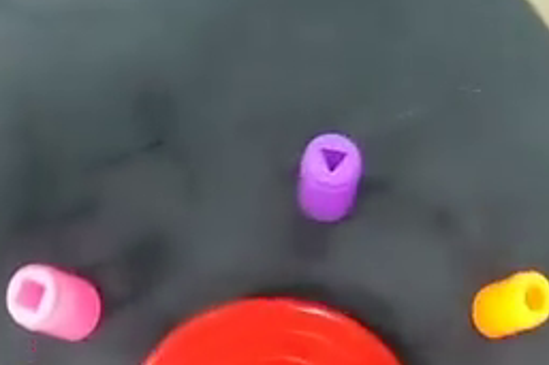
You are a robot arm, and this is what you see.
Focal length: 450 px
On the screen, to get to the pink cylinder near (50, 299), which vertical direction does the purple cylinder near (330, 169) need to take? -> Down.
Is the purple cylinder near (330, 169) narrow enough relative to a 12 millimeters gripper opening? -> No.
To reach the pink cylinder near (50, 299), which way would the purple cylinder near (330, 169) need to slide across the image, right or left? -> Left.
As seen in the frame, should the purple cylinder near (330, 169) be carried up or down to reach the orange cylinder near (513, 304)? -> Down.
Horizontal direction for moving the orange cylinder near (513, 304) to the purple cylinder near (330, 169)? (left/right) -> Left.
